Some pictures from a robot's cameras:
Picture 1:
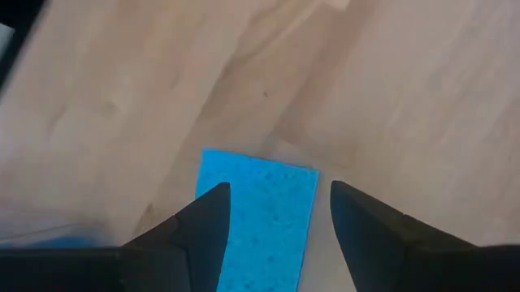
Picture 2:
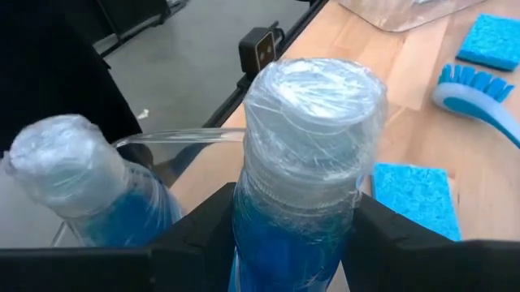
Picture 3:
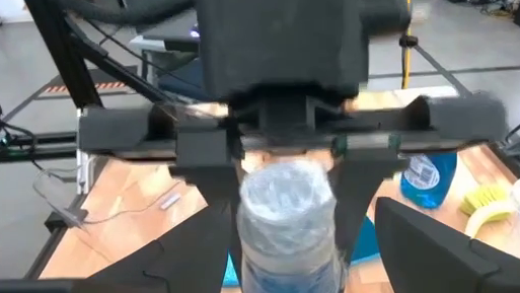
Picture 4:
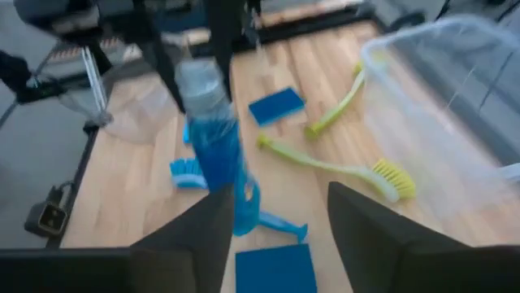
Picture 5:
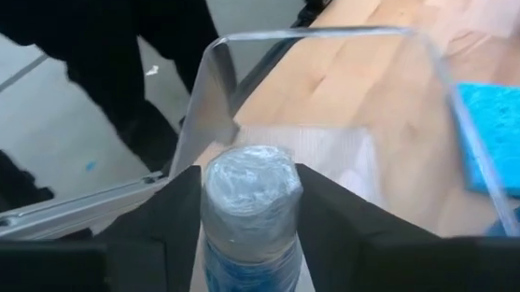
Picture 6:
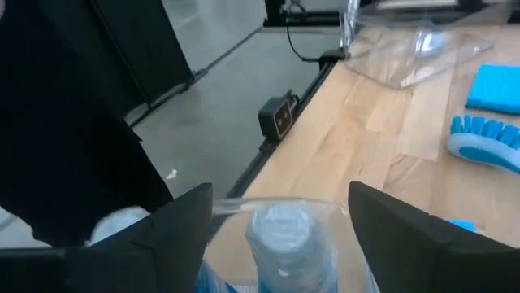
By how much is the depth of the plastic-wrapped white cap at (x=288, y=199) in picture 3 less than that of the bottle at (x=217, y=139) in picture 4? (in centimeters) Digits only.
9.9
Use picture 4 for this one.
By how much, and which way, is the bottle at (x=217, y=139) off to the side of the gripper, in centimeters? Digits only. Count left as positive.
4.1
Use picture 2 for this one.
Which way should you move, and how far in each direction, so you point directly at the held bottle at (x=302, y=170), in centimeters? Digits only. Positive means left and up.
[-0.2, 2.5]
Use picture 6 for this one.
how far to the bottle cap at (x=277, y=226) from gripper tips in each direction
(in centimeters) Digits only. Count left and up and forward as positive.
[0.3, -0.8, -1.2]
